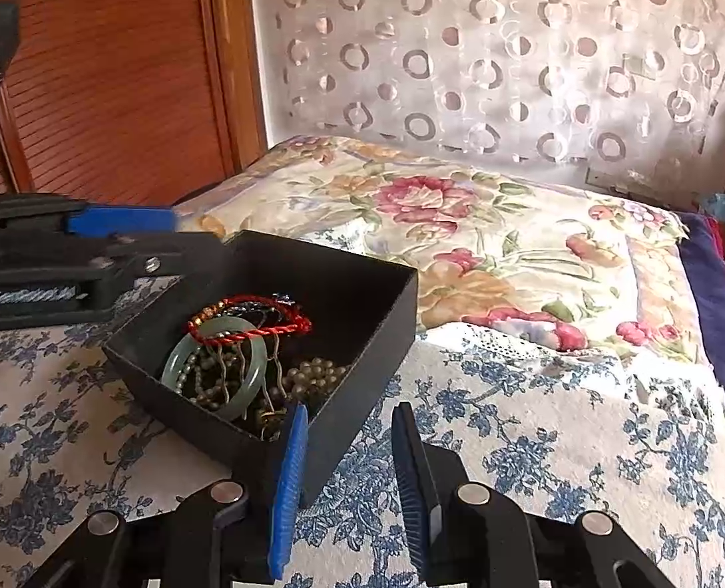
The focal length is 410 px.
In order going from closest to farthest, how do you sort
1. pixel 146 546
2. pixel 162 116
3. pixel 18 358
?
pixel 146 546 → pixel 18 358 → pixel 162 116

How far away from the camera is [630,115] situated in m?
1.438

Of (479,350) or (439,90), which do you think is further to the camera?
(439,90)

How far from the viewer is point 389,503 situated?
175 millimetres

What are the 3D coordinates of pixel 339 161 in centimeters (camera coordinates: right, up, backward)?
(-7.2, 42.1, -125.9)

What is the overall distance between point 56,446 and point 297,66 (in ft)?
7.252

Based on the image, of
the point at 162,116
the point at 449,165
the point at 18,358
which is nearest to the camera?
the point at 18,358

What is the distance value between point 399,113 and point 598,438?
199.6 centimetres

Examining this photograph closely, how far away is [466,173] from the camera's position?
3.945 ft

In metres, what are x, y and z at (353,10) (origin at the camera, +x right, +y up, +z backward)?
(-0.033, 1.399, -1.667)

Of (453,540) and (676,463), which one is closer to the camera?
(453,540)

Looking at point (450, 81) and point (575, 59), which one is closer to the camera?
point (575, 59)

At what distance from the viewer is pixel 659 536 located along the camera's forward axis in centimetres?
13.9

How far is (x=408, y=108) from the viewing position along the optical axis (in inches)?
74.41

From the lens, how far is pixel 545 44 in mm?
1444

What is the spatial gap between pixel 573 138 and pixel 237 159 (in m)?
1.479

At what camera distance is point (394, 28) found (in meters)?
1.662

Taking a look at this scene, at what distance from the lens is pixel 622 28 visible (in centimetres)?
122.9

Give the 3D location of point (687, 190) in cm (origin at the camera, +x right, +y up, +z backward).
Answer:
(156.1, 51.8, -146.6)

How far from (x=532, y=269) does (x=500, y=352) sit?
291 mm

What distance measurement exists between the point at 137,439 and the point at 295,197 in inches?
37.11

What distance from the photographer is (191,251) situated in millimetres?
154

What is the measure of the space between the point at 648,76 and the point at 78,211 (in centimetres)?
203.4
